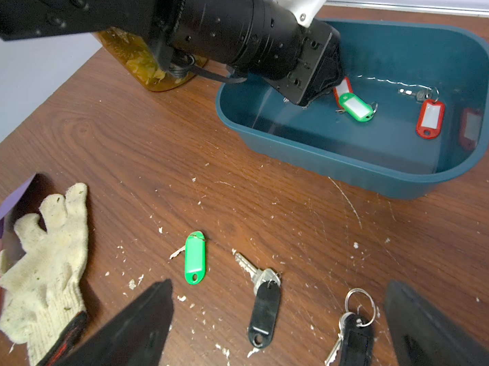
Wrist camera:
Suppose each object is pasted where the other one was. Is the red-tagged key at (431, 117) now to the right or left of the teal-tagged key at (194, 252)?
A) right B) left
B

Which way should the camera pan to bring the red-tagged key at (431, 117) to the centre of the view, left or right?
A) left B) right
B

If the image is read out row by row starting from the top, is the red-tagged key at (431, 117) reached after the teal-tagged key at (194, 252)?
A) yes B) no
B

